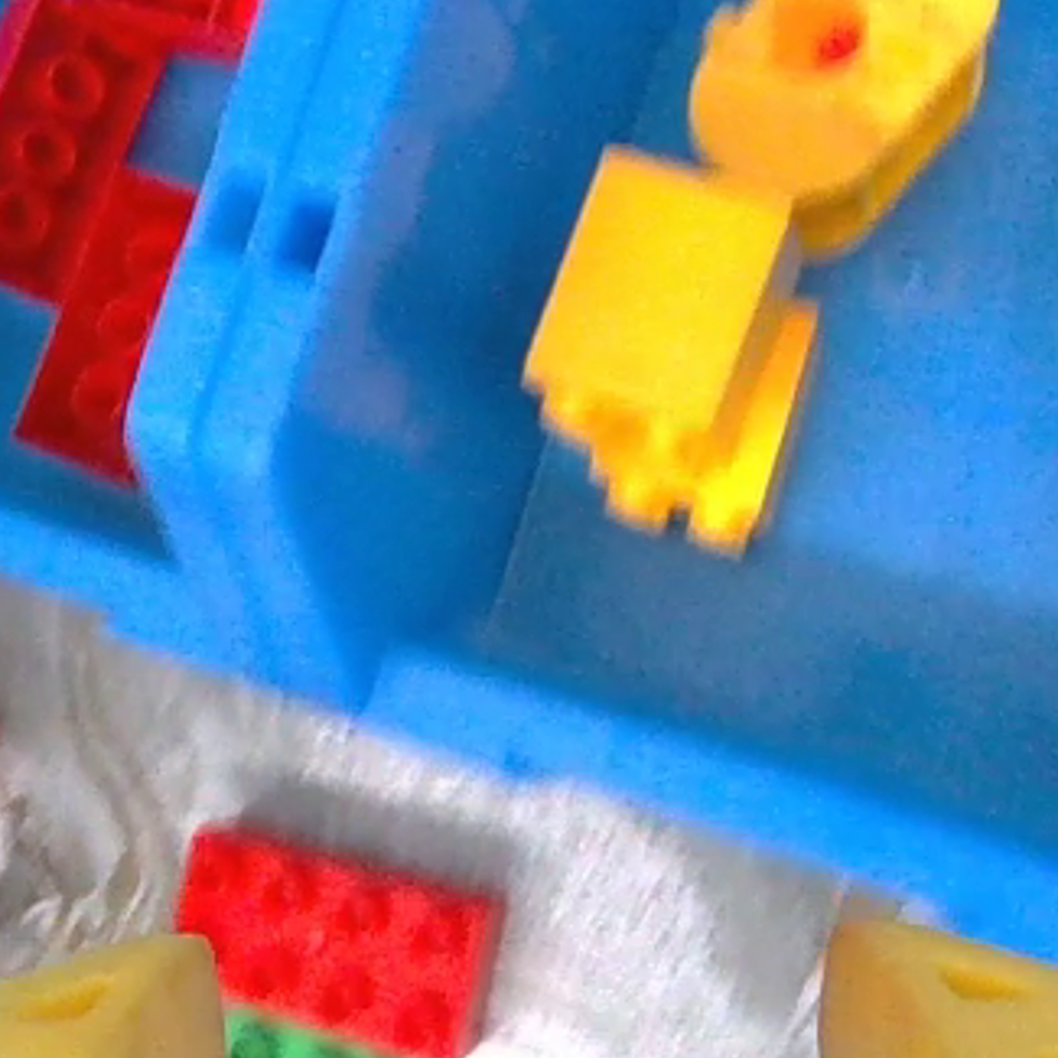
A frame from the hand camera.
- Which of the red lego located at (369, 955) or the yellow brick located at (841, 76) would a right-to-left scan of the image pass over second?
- the red lego
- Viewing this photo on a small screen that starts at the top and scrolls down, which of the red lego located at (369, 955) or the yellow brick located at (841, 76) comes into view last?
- the red lego
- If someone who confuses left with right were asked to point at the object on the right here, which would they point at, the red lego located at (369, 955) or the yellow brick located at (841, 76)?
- the red lego
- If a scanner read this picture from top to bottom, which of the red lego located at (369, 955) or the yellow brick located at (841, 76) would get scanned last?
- the red lego
